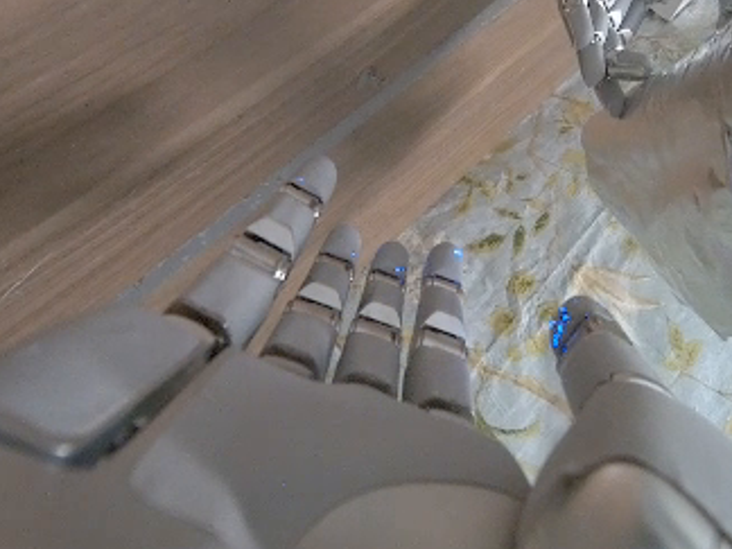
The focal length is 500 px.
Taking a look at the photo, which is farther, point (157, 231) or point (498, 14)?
point (498, 14)

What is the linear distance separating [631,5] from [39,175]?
13.92 inches

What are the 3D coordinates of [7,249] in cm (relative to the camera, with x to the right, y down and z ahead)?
(-15.4, -1.0, 23.1)

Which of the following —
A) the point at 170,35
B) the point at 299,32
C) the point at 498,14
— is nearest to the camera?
the point at 170,35

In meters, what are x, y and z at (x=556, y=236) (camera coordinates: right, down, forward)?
(0.233, -0.043, 0.590)

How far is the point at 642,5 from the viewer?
1.072 feet

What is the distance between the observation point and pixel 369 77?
13.69 inches

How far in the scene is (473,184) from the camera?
0.642m

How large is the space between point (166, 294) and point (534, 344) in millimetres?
382

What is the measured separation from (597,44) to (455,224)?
1.092 ft

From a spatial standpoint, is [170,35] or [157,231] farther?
[157,231]

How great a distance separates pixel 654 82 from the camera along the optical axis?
27.0cm

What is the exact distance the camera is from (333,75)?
317 mm

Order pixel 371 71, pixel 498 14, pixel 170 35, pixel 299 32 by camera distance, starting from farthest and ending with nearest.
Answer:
1. pixel 498 14
2. pixel 371 71
3. pixel 299 32
4. pixel 170 35

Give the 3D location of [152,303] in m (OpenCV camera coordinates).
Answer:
(-0.136, 0.017, 0.337)

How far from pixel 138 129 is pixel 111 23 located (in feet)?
0.164

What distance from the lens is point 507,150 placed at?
659 millimetres

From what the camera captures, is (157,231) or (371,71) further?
(371,71)

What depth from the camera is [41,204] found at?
0.228 metres

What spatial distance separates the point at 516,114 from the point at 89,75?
56.3cm

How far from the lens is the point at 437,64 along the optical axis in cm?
40.4

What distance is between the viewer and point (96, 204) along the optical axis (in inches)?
9.86

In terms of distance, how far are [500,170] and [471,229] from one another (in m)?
0.093
